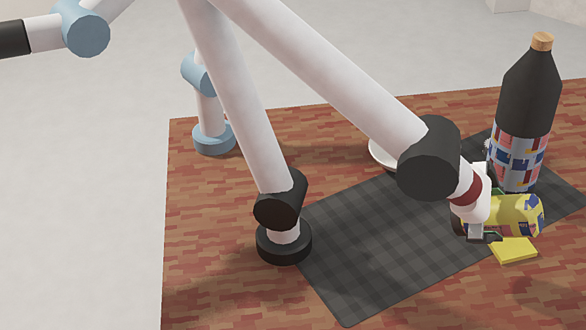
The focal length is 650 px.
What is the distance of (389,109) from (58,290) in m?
1.652

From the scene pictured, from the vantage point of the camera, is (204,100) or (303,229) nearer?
(303,229)

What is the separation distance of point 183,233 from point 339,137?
0.377m

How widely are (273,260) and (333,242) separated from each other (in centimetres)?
11.1

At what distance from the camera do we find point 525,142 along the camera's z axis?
102.2 centimetres

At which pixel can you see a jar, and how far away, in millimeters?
(508, 216), 884 millimeters

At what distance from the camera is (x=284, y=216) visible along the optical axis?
970mm

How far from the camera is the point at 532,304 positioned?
3.180 ft

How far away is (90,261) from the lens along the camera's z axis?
84.83 inches

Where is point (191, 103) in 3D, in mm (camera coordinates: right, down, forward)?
(-442, -269, 2830)

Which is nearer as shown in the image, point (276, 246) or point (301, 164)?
point (276, 246)

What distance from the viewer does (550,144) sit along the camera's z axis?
1.250m

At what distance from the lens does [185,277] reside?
103.2 cm

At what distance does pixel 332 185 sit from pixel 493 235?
1.220ft

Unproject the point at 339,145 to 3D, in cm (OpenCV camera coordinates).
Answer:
(9.2, -3.9, 127.2)

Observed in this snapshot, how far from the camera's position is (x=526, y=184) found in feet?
3.552

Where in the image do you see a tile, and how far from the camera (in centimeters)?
(512, 249), 103.8 centimeters

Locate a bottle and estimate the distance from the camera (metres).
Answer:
(525, 117), 0.993 metres

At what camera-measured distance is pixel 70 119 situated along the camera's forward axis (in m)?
2.773
